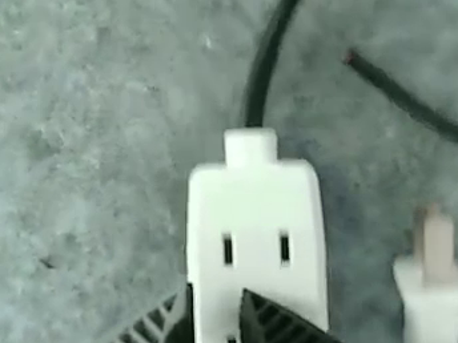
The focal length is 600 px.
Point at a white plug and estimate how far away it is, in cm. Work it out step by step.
Pixel: (256, 238)
Edges: (188, 262), (325, 254)
Apparent size = √((325 − 188)² + (262 − 254)²) = 137 px
True size ≈ 2.8 cm
Depth = focal length × true size ÷ apparent size = 600 × 2.8 ÷ 137 = 12.3 cm
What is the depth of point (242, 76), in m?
0.13
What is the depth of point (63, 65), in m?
0.13
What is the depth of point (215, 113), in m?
0.13
